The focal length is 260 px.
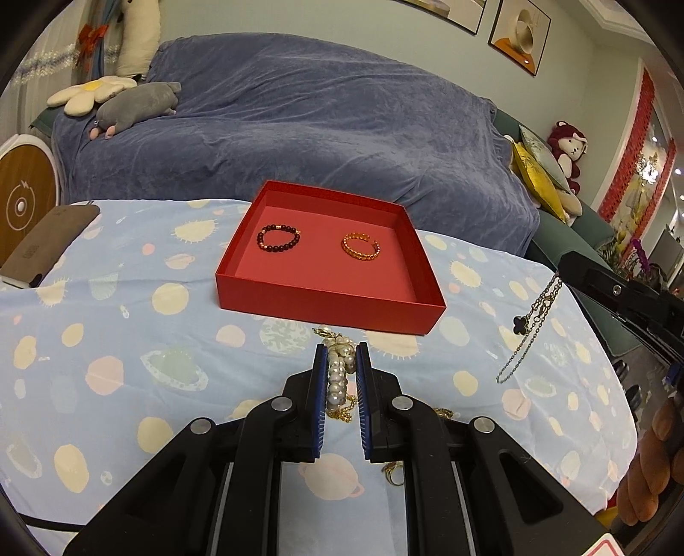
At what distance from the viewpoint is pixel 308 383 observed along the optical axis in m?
0.092

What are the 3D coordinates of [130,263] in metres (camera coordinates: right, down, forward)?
(-0.275, -0.031, 0.259)

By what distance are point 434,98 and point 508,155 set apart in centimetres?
54.1

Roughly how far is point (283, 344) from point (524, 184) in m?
1.532

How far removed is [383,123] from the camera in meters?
1.046

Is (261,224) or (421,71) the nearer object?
(261,224)

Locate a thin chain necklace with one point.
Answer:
(530, 325)

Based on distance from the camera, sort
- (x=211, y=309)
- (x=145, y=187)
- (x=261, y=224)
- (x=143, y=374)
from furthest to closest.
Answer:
(x=145, y=187) → (x=261, y=224) → (x=211, y=309) → (x=143, y=374)

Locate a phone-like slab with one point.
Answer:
[47,243]

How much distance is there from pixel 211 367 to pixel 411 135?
49.33 inches

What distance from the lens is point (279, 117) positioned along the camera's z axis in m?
0.935

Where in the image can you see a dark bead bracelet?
(278, 238)

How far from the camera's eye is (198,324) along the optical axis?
0.236m

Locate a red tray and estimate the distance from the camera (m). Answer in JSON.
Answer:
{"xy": [325, 299], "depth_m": 0.254}

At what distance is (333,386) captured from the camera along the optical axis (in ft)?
0.361

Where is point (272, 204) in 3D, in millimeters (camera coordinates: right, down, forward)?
(-120, -141, 424)

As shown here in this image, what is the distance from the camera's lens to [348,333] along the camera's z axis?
27.8cm

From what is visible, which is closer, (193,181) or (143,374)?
(143,374)

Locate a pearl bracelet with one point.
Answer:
(336, 377)

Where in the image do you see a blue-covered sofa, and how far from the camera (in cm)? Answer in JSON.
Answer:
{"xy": [299, 119], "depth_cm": 95.2}

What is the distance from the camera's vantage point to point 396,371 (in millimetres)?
257

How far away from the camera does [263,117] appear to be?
36.19 inches

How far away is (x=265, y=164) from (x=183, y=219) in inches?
19.20
